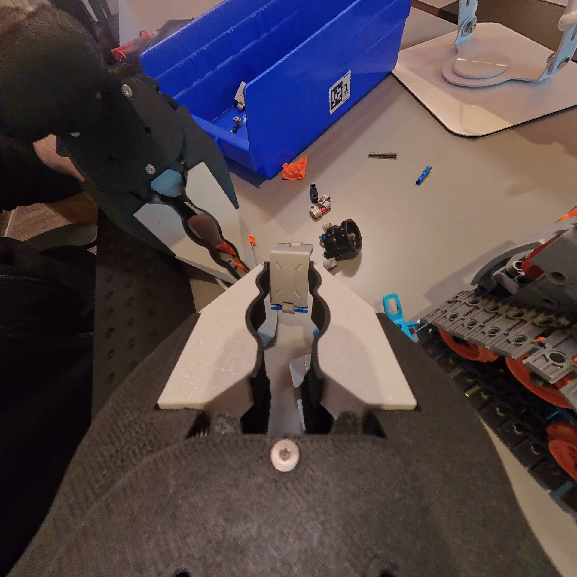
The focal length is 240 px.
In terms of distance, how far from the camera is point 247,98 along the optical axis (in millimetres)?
213

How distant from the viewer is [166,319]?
0.219 m

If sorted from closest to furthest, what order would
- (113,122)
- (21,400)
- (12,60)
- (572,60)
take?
(12,60) < (113,122) < (21,400) < (572,60)

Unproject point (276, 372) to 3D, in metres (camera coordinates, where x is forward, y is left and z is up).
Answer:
(0.199, 0.010, -0.069)

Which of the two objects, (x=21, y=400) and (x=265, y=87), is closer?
(x=21, y=400)

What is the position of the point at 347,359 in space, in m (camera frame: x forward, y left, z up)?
(0.075, -0.018, -0.022)

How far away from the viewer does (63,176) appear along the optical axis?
10.26 inches

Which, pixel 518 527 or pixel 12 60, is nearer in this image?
pixel 518 527

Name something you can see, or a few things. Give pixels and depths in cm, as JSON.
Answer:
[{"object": "black wheel", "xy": [343, 239], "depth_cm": 21.0}, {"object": "blue bin", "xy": [281, 78], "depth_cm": 22.5}]

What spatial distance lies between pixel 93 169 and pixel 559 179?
385mm

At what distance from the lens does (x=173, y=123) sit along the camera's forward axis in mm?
157

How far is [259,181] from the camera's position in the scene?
1.008ft

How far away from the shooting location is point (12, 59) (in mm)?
74

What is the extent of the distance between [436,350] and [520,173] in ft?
0.675

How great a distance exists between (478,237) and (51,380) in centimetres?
38.7

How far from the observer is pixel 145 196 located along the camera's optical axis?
0.174 m

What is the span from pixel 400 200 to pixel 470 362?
6.53 inches

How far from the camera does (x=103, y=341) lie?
221mm
